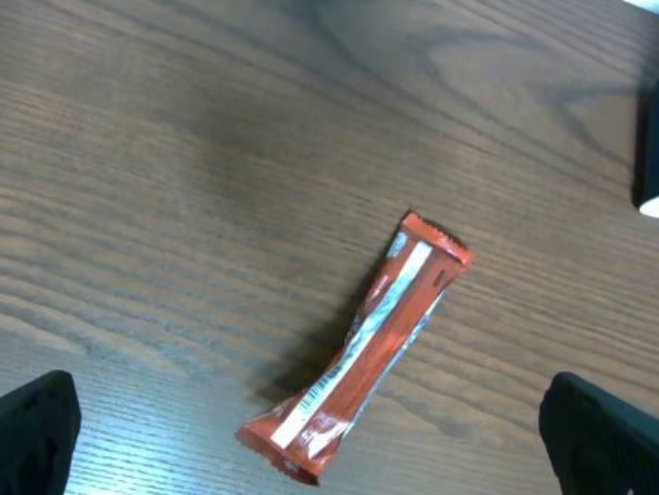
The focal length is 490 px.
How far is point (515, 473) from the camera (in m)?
0.312
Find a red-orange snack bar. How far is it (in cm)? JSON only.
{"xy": [297, 434], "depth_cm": 25.7}
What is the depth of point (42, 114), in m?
0.288
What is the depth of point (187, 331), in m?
0.286
